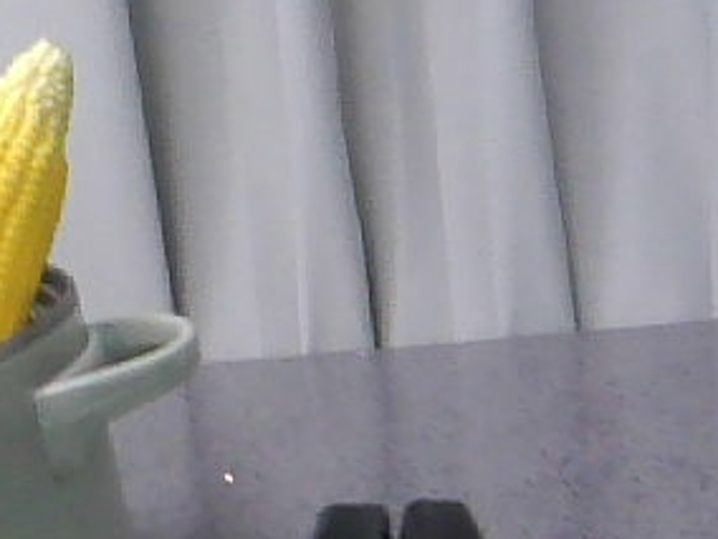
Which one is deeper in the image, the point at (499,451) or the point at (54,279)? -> point at (499,451)
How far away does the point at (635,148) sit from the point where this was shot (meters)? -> 0.789
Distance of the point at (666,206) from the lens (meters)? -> 0.793
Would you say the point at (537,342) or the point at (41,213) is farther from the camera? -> point at (537,342)
